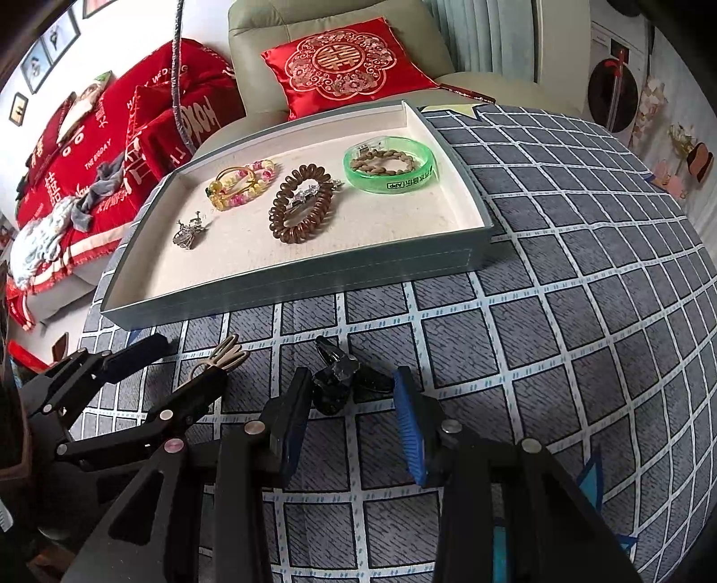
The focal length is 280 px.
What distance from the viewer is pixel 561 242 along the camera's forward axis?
0.483 feet

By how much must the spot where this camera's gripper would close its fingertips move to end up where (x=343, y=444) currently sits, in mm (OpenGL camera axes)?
(-5, -28, 11)

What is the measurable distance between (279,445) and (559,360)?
138 mm

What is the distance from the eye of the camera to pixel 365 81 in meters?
0.54

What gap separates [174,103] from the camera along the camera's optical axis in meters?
0.44

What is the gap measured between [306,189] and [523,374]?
0.19m

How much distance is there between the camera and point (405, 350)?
13.6 cm

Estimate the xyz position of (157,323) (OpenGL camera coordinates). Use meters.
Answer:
(-0.152, -0.013, -0.178)

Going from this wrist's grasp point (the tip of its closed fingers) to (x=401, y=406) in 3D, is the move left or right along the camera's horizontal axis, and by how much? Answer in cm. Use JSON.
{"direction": "right", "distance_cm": 1.8}

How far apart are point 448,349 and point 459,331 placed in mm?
12

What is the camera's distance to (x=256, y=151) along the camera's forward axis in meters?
0.27

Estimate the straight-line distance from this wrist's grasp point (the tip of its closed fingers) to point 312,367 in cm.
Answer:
2.5

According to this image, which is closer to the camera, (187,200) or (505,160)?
(505,160)

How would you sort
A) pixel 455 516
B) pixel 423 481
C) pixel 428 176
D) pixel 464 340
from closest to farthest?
pixel 455 516
pixel 423 481
pixel 464 340
pixel 428 176

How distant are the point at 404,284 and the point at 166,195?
0.959 feet

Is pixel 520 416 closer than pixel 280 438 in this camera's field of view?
No

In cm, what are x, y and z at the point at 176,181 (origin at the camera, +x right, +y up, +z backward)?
(-21.8, 15.6, -27.0)

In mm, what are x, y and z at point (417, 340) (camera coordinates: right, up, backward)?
(34, -18, -137)

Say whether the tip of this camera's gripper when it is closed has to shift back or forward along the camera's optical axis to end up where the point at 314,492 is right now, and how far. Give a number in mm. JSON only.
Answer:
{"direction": "back", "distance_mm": 21}

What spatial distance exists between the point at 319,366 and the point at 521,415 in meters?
0.11

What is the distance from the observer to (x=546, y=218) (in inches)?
6.27

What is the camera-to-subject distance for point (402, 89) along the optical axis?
1.788 feet

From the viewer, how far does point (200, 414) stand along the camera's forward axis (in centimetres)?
11.5

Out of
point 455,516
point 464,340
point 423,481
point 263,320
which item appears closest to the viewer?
point 455,516

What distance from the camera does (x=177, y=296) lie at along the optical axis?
148mm

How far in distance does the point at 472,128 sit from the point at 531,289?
21.7cm

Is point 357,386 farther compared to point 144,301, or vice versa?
point 144,301
